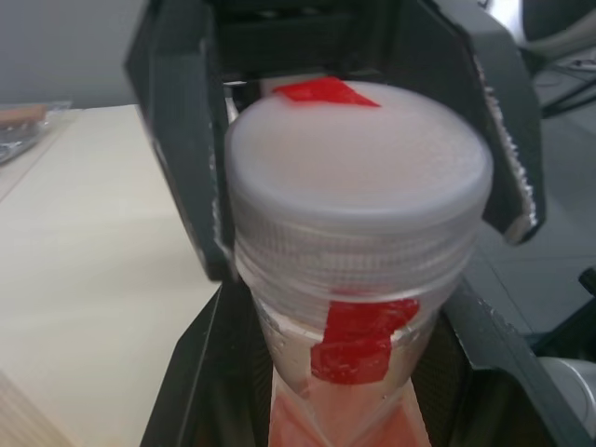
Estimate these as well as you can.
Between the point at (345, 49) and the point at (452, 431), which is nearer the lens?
the point at (452, 431)
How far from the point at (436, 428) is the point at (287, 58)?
9.4 centimetres
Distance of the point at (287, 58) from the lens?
10.1 centimetres
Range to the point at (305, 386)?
6.3 centimetres
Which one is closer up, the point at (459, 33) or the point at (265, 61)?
the point at (459, 33)
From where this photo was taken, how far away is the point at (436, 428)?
6.6 centimetres
